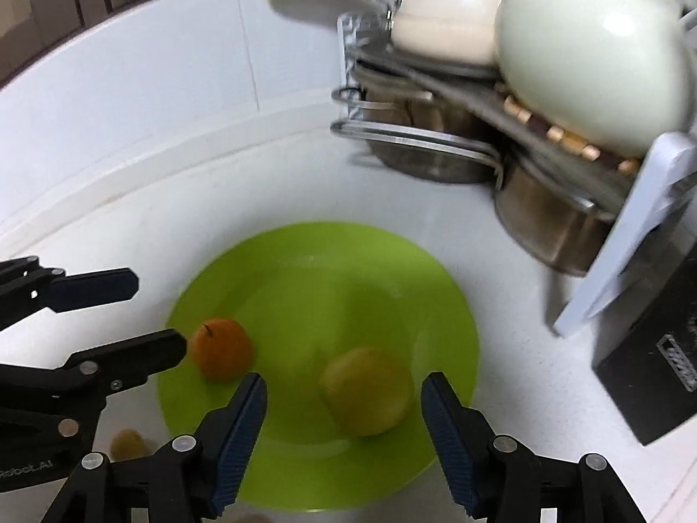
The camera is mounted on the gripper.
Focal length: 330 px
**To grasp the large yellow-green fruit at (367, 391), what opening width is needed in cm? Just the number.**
5

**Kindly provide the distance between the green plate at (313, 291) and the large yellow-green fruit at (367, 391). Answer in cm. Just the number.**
11

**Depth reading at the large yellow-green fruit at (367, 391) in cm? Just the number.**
16

